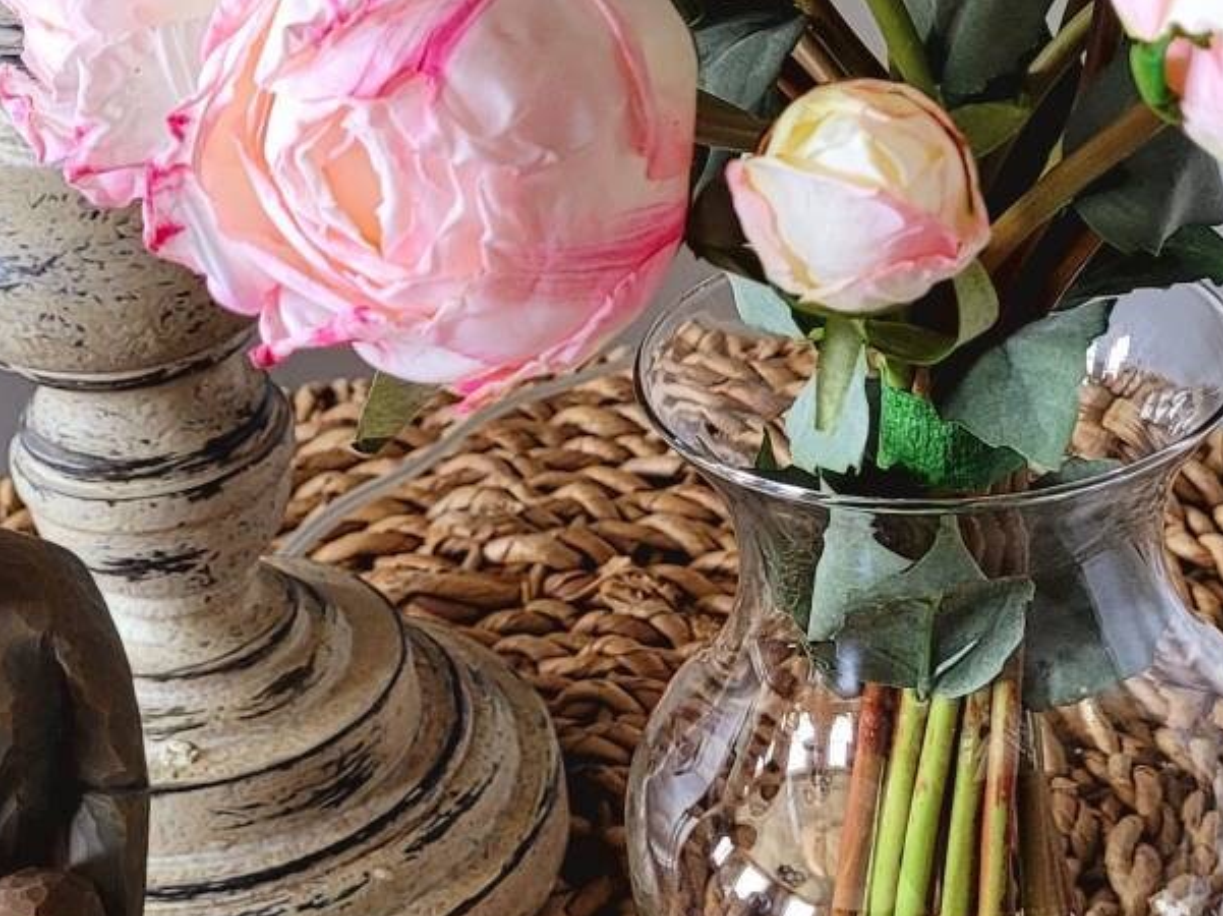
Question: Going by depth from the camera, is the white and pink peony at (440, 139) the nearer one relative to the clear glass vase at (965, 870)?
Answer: yes

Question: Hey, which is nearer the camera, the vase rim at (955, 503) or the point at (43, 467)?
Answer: the vase rim at (955, 503)

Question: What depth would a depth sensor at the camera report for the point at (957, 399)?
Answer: approximately 70.3 centimetres

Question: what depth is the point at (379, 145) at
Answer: approximately 59.3 centimetres

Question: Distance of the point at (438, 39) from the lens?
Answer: approximately 59.8 centimetres

